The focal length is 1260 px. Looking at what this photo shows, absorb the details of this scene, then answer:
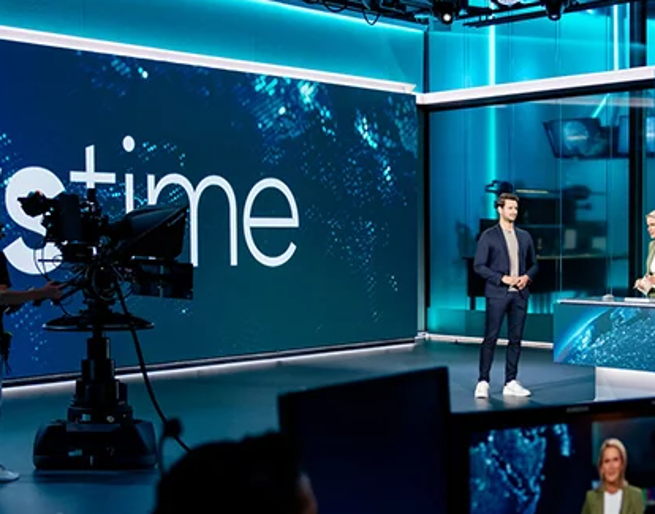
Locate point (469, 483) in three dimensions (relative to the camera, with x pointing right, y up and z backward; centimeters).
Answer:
(28, -45, -250)

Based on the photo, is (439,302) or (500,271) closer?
(500,271)

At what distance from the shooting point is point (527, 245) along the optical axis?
10831 millimetres

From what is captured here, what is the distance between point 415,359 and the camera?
1358 centimetres

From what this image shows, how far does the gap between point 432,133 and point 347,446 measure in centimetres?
1371

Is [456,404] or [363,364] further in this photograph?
[363,364]

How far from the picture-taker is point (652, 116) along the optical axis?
44.8ft

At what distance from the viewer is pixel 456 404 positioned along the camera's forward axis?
9.97m

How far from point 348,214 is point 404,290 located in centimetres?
142

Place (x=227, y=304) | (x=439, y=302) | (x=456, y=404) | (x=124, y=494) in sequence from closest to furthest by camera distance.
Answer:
1. (x=124, y=494)
2. (x=456, y=404)
3. (x=227, y=304)
4. (x=439, y=302)

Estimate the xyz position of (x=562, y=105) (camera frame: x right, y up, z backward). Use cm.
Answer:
(268, 173, -1453)

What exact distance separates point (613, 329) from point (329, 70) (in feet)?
19.7

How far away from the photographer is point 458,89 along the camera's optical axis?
15.5 metres

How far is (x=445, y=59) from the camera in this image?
15790 mm

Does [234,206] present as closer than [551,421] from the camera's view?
No

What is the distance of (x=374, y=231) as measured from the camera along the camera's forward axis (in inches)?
585

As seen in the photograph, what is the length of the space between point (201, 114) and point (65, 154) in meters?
1.75

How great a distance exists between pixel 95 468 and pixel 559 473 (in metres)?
5.39

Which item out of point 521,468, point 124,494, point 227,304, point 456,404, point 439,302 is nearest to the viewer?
point 521,468

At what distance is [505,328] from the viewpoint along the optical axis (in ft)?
51.4

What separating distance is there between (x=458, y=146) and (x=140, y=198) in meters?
4.83

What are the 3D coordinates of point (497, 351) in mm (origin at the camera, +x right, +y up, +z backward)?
(1918, -1073, -14257)

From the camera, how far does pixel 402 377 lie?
243 cm
